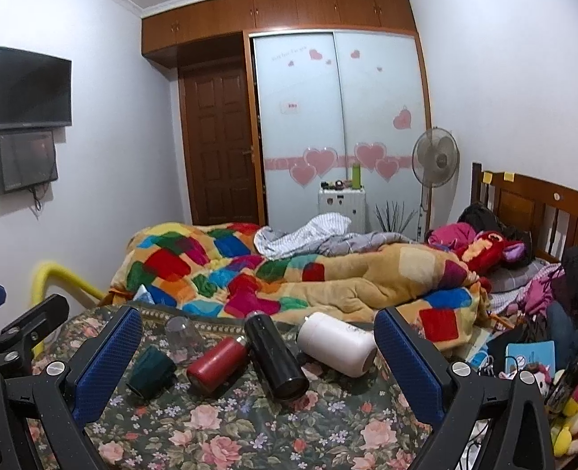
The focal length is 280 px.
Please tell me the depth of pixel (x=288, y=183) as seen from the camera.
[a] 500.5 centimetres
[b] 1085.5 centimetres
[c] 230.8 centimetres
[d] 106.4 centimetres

c

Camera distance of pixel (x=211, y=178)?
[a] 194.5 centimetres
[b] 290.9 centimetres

b

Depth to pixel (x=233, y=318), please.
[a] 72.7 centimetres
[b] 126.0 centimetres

a

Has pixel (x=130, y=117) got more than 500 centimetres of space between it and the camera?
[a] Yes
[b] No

b

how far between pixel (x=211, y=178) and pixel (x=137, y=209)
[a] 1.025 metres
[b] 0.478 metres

a

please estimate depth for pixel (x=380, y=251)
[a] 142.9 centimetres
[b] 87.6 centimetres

b

